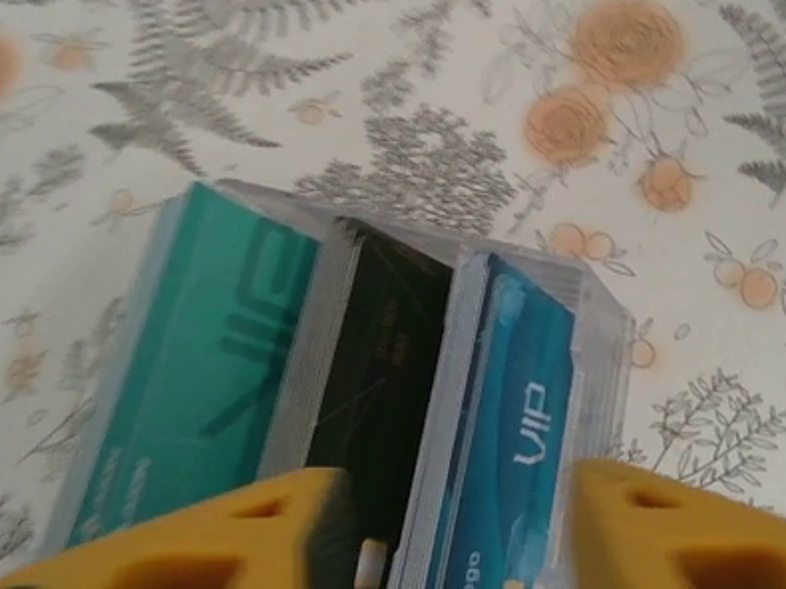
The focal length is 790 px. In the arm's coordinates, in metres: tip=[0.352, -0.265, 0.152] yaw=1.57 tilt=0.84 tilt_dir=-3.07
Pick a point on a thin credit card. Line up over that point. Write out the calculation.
Thin credit card: at (500, 504)
Going straight down, the gripper lands at: (490, 517)
Error right in the picture ≈ 0.002 m
Error up in the picture ≈ 0.003 m
Picture right, in the arm's axes = (cos(yaw), sin(yaw)) = (cos(1.57), sin(1.57)) = (0.001, 1.000)
Picture up, in the arm's axes = (-sin(yaw), cos(yaw)) = (-1.000, 0.001)
Move = error right · picture right + error up · picture up = 0.002 · (0.001, 1.000) + 0.003 · (-1.000, 0.001) = (-0.003, 0.002) m
New position = tip + move = (0.352, -0.265) + (-0.003, 0.002) = (0.349, -0.263) m
Distance to move = √((-0.003)² + 0.002²) = 0.004 m
Lined up already (within 0.02 m)? 0.004 < 0.02, so yes
